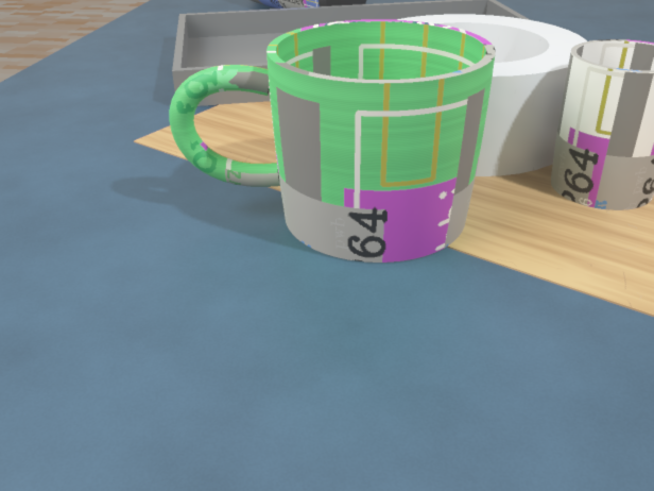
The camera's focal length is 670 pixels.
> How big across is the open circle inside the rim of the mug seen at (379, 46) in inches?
3.0 in
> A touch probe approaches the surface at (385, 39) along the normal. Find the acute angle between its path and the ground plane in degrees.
1°
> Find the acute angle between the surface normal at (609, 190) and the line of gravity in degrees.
87°
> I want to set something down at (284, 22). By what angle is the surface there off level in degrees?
90°
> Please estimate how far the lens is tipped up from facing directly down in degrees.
58°
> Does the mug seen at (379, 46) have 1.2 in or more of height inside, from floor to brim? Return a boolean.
true
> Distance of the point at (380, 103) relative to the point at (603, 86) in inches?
4.0 in
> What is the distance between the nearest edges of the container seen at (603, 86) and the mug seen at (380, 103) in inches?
1.6 in
